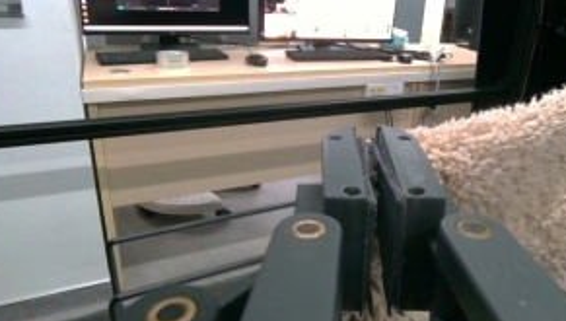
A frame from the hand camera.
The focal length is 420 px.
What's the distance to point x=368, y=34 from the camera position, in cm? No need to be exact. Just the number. 183
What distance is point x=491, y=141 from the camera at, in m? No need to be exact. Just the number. 0.13
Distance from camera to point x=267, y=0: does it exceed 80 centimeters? yes
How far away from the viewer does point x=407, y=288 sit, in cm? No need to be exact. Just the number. 8
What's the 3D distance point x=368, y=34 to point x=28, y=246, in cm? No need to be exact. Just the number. 148
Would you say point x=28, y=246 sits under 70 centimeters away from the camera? no
